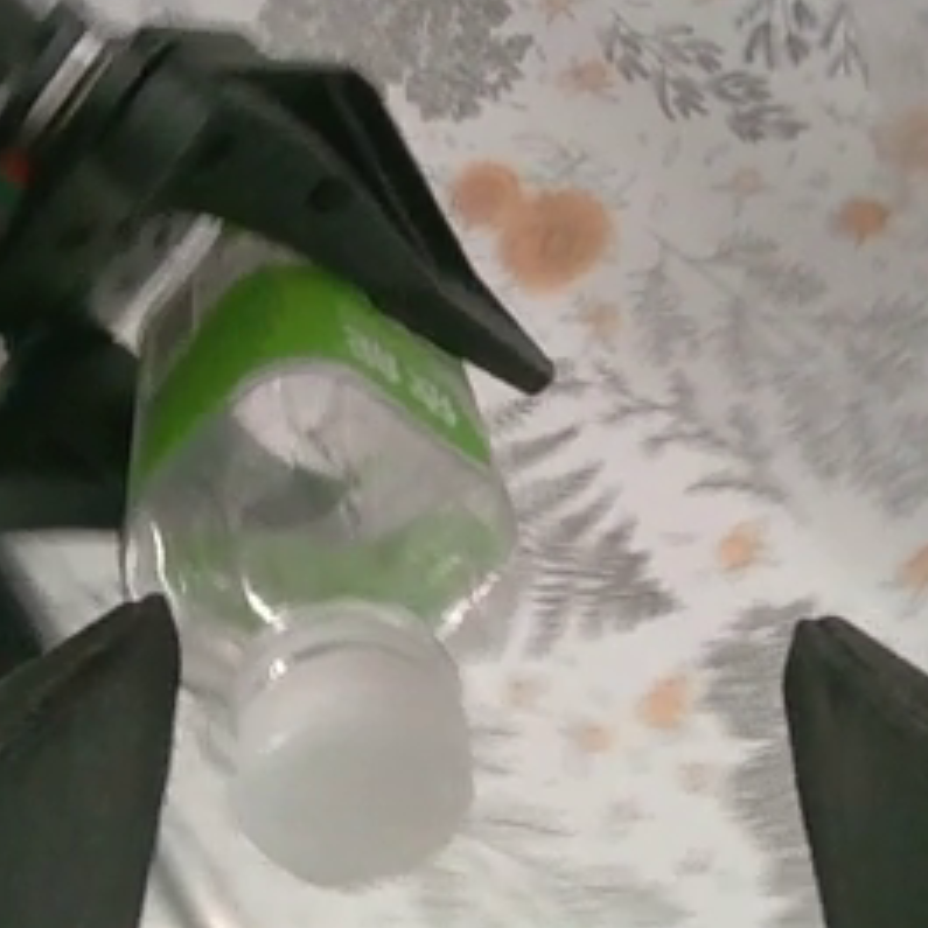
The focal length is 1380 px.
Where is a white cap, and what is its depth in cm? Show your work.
Position in the image: (355, 758)
Edges: (351, 639), (351, 884)
Apparent span = 884 - 639 = 245 px
True span ~ 3.4 cm
Depth = focal length * true span / apparent span = 1380 * 3.4 / 245 = 19.2 cm
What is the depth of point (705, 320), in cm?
51.2
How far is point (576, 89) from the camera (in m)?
0.577
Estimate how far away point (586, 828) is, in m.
0.454
